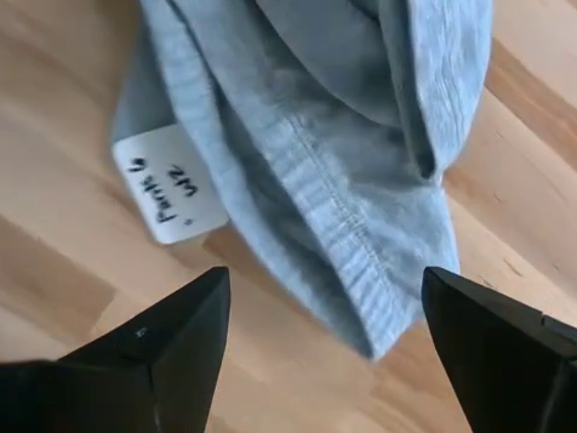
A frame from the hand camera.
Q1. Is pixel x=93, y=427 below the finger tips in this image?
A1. Yes.

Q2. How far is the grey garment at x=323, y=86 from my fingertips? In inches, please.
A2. 3.4 inches from the fingertips.

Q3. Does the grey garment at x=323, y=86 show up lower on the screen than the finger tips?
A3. No.

